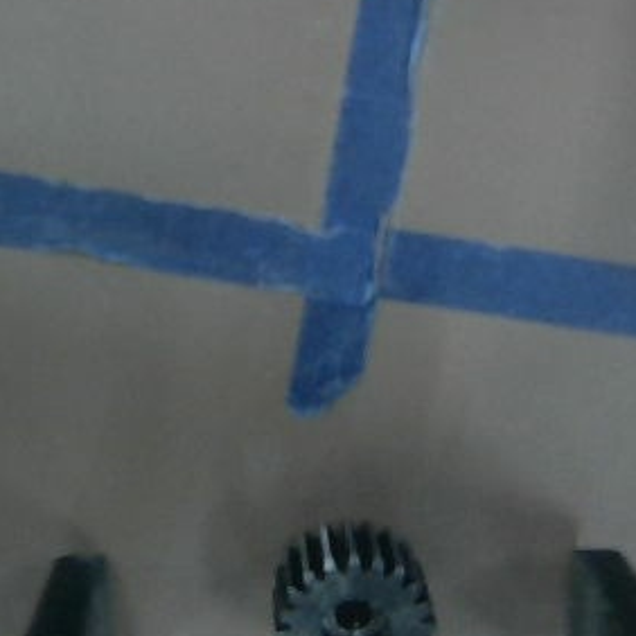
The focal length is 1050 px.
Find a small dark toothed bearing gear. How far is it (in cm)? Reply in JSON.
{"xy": [350, 592], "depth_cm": 14.1}
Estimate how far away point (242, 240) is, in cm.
14.2
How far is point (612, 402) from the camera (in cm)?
14.8
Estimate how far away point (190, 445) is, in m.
0.15
